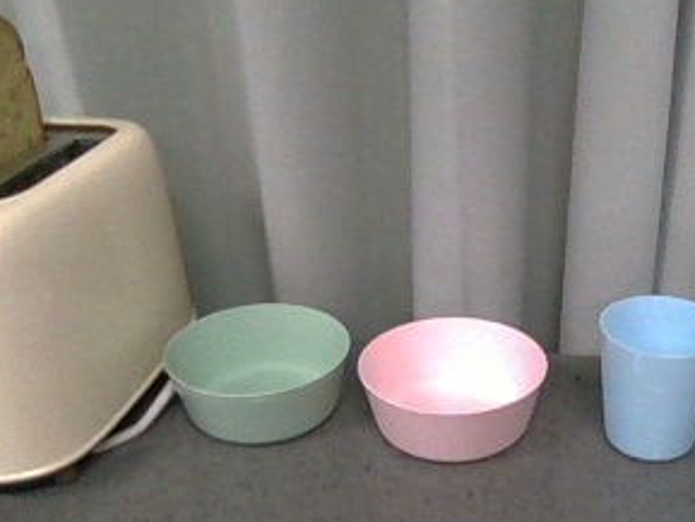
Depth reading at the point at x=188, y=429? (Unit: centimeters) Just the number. 61
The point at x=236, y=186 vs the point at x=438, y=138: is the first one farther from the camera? Yes.
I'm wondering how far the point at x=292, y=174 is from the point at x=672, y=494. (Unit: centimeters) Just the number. 32
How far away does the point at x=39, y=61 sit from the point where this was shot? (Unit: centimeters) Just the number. 68
